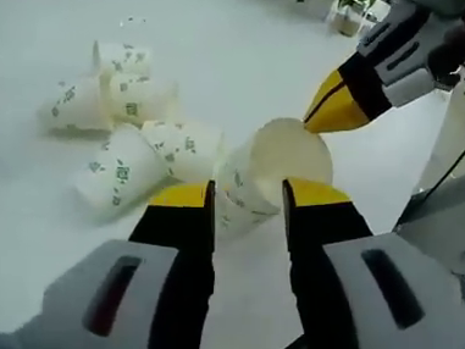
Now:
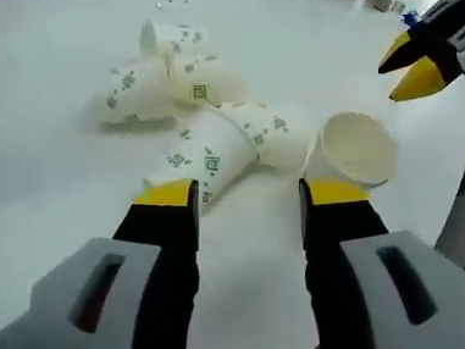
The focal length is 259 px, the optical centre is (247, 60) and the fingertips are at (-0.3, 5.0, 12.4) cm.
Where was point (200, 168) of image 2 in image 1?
[113, 176]
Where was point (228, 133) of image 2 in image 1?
[141, 149]
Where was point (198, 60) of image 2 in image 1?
[132, 80]
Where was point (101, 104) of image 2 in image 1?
[48, 112]
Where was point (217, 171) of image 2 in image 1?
[127, 180]
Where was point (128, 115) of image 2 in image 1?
[69, 124]
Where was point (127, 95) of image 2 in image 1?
[68, 107]
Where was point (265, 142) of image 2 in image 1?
[175, 160]
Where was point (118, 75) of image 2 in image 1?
[64, 87]
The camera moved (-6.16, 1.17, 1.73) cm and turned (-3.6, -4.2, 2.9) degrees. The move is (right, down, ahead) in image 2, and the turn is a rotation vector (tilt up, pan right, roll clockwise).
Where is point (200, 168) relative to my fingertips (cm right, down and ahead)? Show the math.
Match in image 1: (113, 176)
Lens distortion: too large to triangulate
Depth by eye ~ 18.1 cm
Right of the camera ~ -3.5 cm
Down from the camera ~ 8.1 cm
From the fingertips = (right, down, depth) - fingertips = (-3.5, 8.1, 18.1) - (-0.3, 5.0, 12.4) = (-3.2, 3.1, 5.7) cm
Would the fingertips close on that exact spot? no
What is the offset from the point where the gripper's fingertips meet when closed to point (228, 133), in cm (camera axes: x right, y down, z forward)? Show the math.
Match in image 1: (141, 149)
Lens distortion: too large to triangulate
Depth by eye ~ 20.3 cm
Right of the camera ~ -1.5 cm
Down from the camera ~ 5.9 cm
From the fingertips = (right, down, depth) - fingertips = (-1.5, 5.9, 20.3) - (-0.3, 5.0, 12.4) = (-1.2, 0.9, 7.9) cm
Would the fingertips close on that exact spot? no
